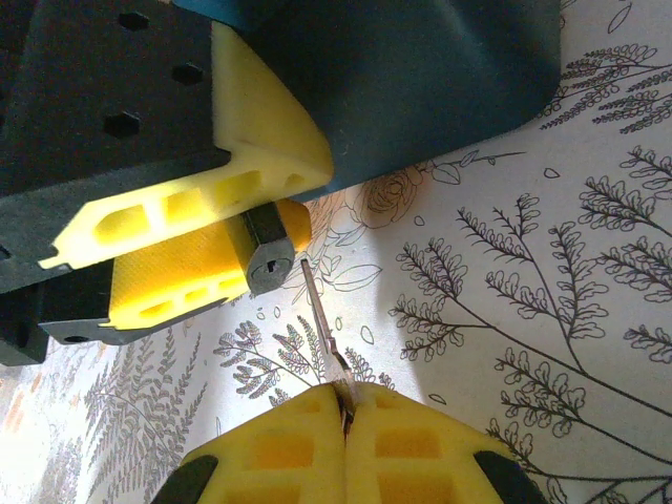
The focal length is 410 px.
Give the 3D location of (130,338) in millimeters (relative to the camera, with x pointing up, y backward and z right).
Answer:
(-26, -122, -62)

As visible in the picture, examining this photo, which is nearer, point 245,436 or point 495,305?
point 245,436

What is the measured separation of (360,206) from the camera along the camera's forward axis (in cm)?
14.5

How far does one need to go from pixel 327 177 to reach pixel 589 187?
61mm

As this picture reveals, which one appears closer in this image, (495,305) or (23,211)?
(23,211)

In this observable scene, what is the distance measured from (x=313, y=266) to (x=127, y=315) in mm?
64

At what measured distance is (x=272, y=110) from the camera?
0.296 ft

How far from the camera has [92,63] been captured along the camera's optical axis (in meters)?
0.074

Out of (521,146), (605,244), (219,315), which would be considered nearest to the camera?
(605,244)

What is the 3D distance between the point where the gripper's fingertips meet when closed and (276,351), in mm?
58

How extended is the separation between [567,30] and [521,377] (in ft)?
0.308

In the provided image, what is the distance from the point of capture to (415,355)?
0.347 feet

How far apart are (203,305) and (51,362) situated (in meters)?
0.343

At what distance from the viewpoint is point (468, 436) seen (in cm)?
6.8

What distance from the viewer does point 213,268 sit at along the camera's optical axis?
0.114 metres

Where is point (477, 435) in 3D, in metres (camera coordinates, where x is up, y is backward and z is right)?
(-0.031, -0.069, 0.023)

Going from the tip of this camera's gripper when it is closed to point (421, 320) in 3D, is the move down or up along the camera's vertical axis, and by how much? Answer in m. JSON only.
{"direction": "up", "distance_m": 0.017}

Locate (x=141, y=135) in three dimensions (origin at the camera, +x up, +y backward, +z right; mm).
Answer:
(20, -71, -35)

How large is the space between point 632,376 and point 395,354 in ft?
0.176

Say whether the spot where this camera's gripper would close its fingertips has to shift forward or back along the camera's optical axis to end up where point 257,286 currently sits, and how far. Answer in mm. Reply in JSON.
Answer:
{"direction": "forward", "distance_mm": 21}

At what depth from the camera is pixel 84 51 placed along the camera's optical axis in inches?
2.95

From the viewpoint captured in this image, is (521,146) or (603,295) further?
(521,146)

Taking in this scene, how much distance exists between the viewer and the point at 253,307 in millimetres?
168

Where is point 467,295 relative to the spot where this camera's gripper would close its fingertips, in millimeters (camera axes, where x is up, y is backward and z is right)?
(25, -9, 31)

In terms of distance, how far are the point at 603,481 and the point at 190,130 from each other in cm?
9.5

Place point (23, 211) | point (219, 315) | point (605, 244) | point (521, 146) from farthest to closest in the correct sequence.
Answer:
point (219, 315)
point (521, 146)
point (605, 244)
point (23, 211)

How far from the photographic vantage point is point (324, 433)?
7.0cm
